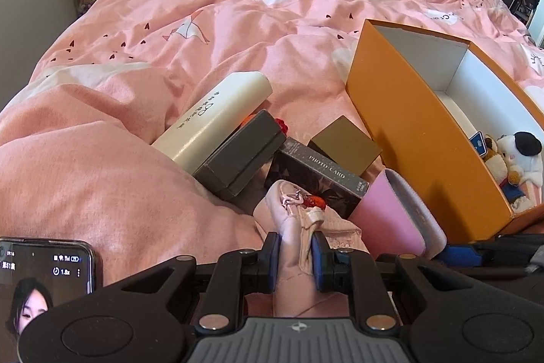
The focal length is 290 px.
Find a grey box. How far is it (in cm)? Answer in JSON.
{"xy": [244, 153], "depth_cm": 21.7}
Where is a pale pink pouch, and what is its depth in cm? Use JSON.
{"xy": [297, 222], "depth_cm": 14.8}
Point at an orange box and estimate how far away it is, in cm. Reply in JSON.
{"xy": [411, 130], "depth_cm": 26.8}
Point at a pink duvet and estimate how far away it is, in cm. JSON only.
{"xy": [183, 31], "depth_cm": 42.2}
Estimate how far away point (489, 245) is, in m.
0.153
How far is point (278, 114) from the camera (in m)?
0.338
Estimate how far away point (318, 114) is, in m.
0.349
